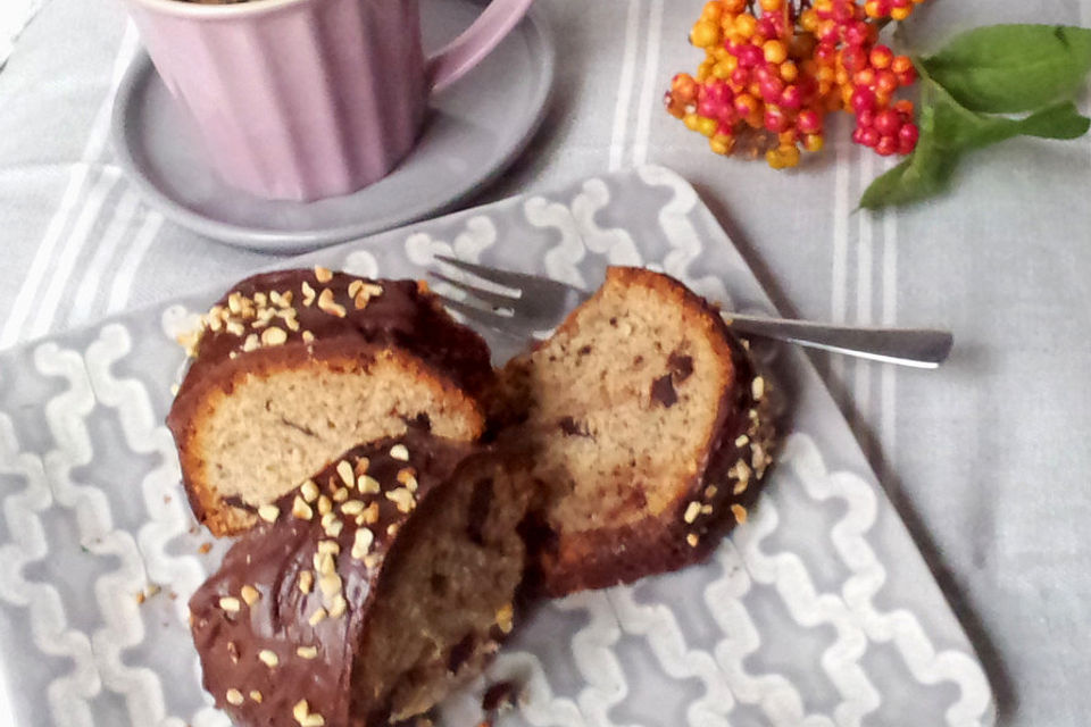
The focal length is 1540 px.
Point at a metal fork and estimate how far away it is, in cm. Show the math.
Position in the image: (555, 301)
Edges: (432, 274), (950, 351)
Apparent size = sqrt((950 - 432)**2 + (351 - 274)**2) = 524 px
True size ~ 14.8 cm
Depth = focal length * true size / apparent size = 1540 * 14.8 / 524 = 43.5 cm
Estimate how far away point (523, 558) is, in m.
0.386
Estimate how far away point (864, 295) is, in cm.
45.1
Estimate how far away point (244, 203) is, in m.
0.472
